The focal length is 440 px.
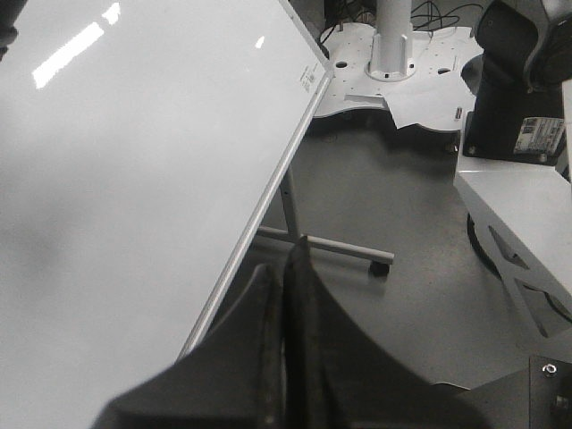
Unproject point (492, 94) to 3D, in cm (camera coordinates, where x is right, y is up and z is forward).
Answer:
(21.0, 10.2, 45.0)

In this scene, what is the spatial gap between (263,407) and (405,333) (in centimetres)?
129.2

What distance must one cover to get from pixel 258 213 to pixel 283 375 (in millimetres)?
485

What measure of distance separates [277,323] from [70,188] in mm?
374

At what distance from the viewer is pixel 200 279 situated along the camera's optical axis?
0.504 metres

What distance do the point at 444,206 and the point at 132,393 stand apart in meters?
1.607

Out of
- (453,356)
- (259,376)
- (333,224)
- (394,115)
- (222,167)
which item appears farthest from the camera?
(394,115)

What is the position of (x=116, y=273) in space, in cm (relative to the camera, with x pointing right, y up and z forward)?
(-16.8, -7.8, 43.5)

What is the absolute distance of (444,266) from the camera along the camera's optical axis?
4.561ft

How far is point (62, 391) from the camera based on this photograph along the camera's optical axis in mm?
384

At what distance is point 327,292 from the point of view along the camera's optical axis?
0.335 feet

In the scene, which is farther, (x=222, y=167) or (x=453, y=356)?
(x=453, y=356)

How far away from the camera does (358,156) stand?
1.788 meters

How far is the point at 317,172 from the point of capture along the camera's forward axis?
1.753 m

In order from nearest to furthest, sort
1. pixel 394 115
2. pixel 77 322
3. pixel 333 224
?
pixel 77 322, pixel 333 224, pixel 394 115

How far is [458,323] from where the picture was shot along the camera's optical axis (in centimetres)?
125.4

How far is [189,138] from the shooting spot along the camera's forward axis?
20.41 inches

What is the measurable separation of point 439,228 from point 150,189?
1.224 metres

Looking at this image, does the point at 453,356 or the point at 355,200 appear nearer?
the point at 453,356

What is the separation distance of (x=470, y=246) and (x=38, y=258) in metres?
1.328

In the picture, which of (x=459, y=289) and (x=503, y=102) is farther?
(x=459, y=289)

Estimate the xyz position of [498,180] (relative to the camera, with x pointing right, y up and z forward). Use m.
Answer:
(0.230, 0.016, 0.480)

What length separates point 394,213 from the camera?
1562 mm
